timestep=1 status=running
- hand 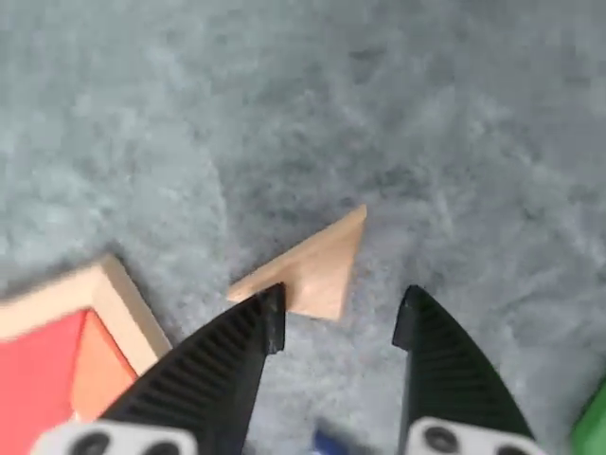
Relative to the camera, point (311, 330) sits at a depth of 13.1 centimetres.
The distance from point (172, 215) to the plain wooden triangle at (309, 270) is 4.2 centimetres.
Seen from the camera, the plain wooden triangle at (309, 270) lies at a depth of 12.1 centimetres.
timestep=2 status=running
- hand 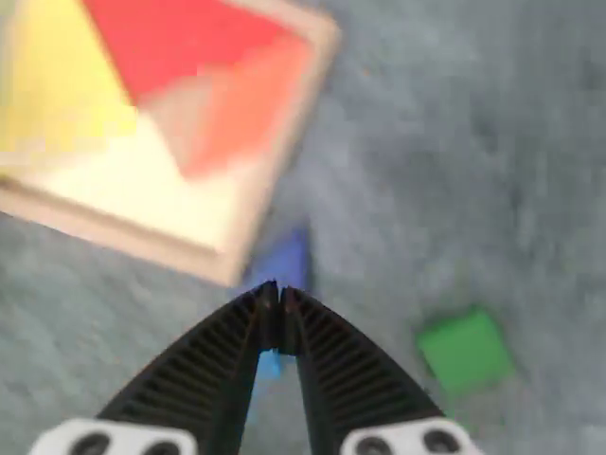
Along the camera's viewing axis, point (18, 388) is 21.2 centimetres out.
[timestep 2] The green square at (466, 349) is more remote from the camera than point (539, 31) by 3.1 centimetres.
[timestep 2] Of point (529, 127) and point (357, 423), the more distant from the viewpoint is point (529, 127).
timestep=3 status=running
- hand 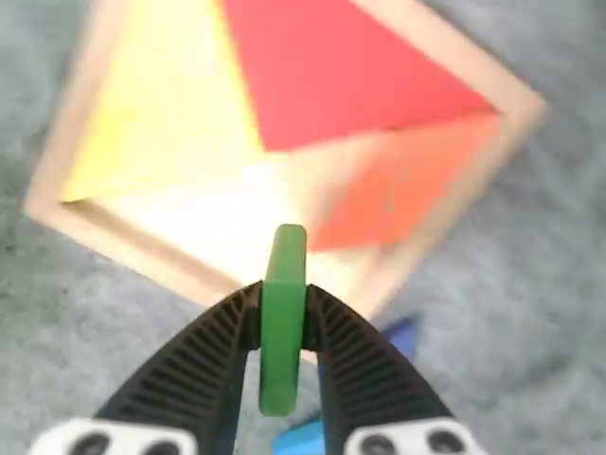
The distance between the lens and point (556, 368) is 17.7 centimetres.
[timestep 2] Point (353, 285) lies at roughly 20.1 centimetres from the camera.
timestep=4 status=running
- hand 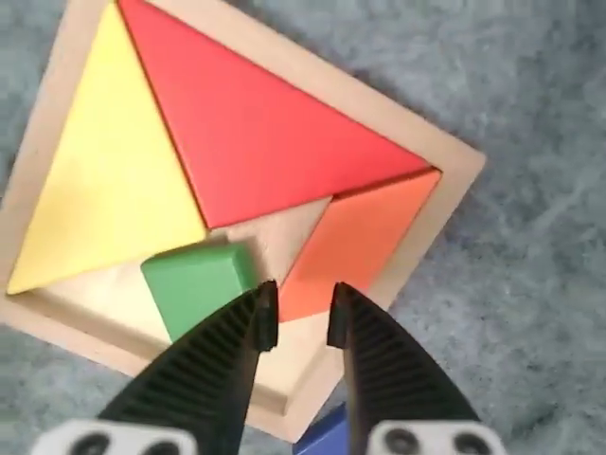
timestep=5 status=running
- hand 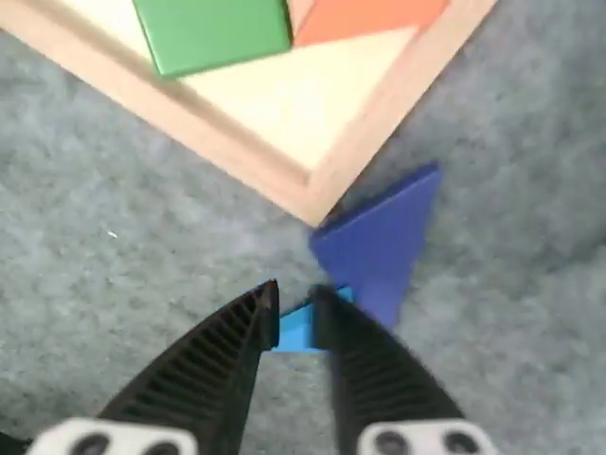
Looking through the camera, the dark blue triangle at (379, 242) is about 13.3 centimetres away.
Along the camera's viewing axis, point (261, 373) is 16.9 centimetres out.
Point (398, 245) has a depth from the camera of 13.3 centimetres.
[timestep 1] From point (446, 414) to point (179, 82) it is 9.5 centimetres.
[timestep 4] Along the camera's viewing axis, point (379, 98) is 12.1 centimetres out.
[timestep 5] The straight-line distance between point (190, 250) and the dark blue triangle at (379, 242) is 6.3 centimetres.
